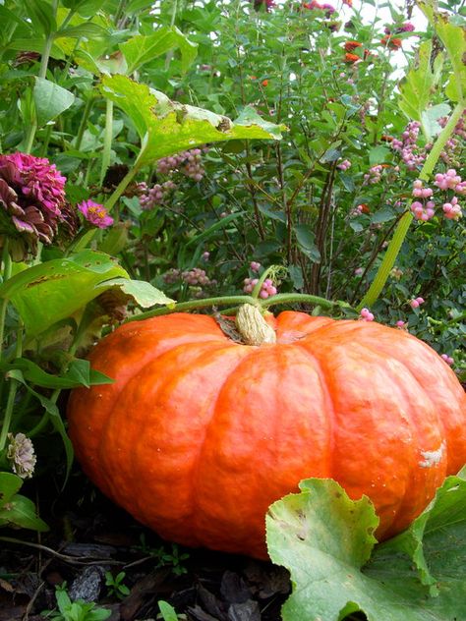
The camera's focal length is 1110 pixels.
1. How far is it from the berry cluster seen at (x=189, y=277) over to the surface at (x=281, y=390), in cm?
Measured point to point, the berry cluster seen at (x=189, y=277) and the surface at (x=281, y=390) are 30.7 centimetres apart.
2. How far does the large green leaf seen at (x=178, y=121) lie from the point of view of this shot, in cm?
The depth at the large green leaf seen at (x=178, y=121) is 98.6 centimetres.
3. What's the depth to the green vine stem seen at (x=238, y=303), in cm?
From the viewpoint of this photo, the green vine stem seen at (x=238, y=303) is 112.8 centimetres away.
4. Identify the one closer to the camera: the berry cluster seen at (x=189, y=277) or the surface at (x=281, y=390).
Of the surface at (x=281, y=390) and the berry cluster seen at (x=189, y=277), the one nearer the lens is the surface at (x=281, y=390).
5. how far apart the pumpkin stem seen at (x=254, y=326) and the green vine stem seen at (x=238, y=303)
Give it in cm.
The real-world distance between the pumpkin stem seen at (x=254, y=326) and the green vine stem seen at (x=238, y=303) is approximately 6.2 centimetres.
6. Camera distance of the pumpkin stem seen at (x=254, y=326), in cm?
From where the picture was taken, the pumpkin stem seen at (x=254, y=326) is about 107.2 centimetres away.
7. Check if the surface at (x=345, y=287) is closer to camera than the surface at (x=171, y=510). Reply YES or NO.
NO
